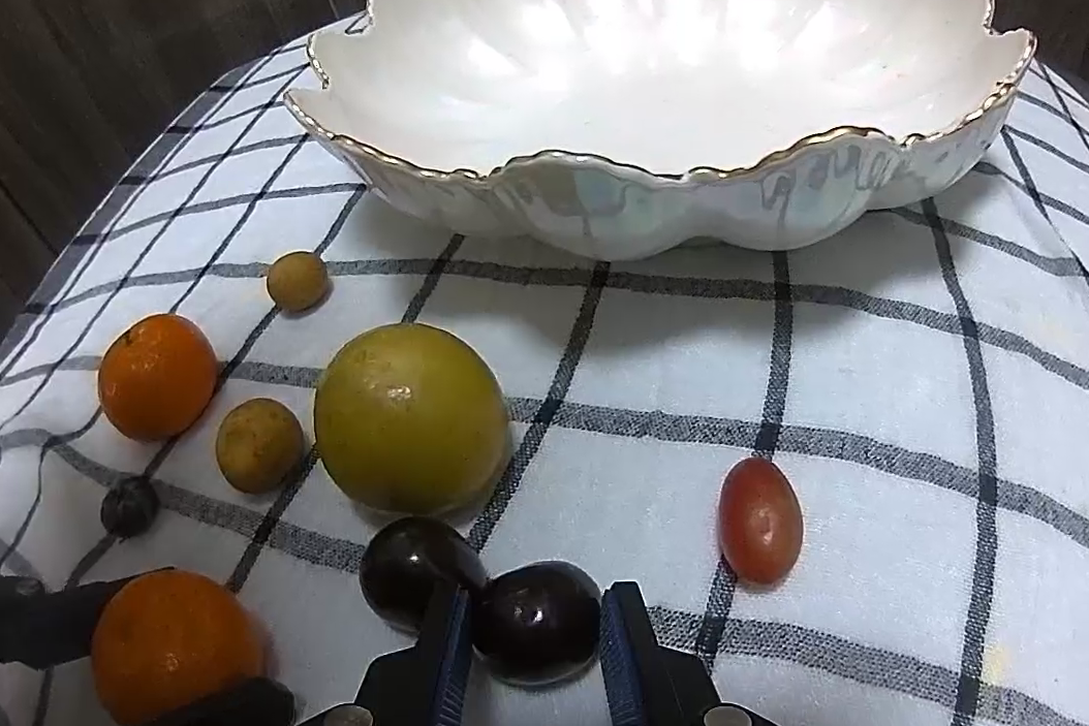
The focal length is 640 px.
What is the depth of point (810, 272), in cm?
18.5
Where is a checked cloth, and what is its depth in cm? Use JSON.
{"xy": [1039, 587], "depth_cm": 11.4}
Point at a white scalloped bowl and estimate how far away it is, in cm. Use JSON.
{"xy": [603, 93], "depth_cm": 26.5}
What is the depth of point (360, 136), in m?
0.215
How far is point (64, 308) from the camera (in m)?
0.278
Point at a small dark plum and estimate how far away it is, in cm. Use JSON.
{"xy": [413, 555], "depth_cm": 13.3}
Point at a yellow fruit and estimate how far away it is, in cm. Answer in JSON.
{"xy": [408, 405], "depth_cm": 13.7}
